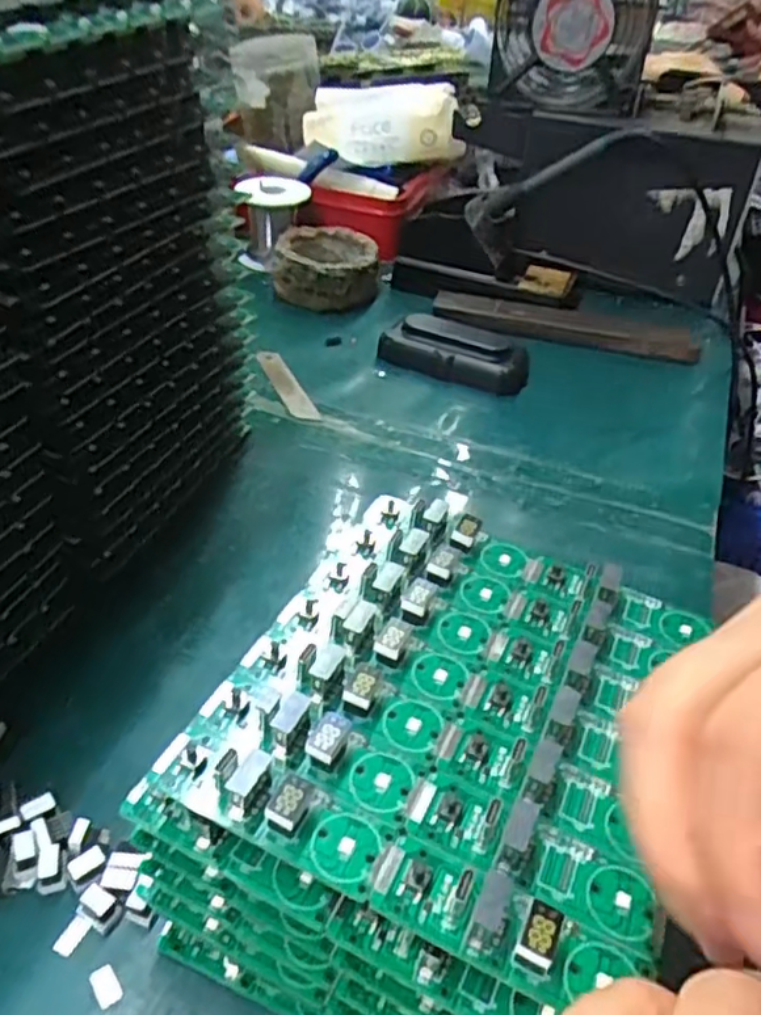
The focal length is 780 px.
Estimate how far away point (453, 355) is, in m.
0.551
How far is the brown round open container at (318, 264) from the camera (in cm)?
65.9
